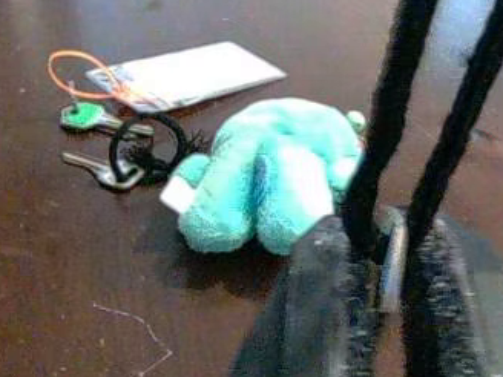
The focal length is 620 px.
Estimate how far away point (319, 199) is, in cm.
24.7
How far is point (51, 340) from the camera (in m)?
0.222
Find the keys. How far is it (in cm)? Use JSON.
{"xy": [121, 175], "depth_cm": 29.4}
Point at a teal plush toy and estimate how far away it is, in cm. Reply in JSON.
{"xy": [270, 177], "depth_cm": 25.1}
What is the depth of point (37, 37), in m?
0.414
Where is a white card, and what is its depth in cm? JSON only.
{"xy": [186, 77], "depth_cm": 37.4}
